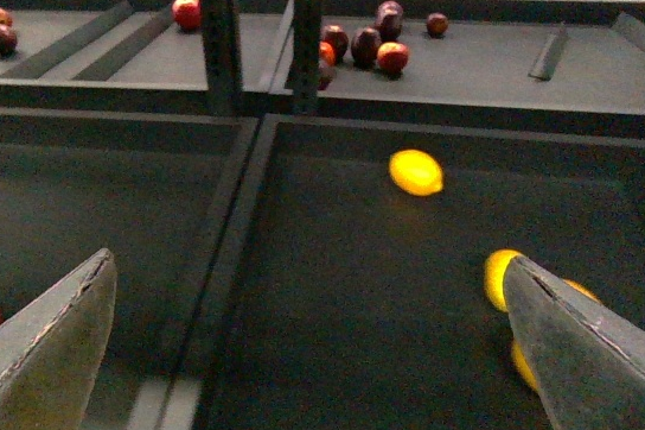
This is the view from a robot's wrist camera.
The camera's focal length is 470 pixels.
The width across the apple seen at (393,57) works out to 2.8 in.
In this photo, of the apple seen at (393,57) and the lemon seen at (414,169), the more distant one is the apple.
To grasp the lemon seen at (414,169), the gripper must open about 3.1 in.
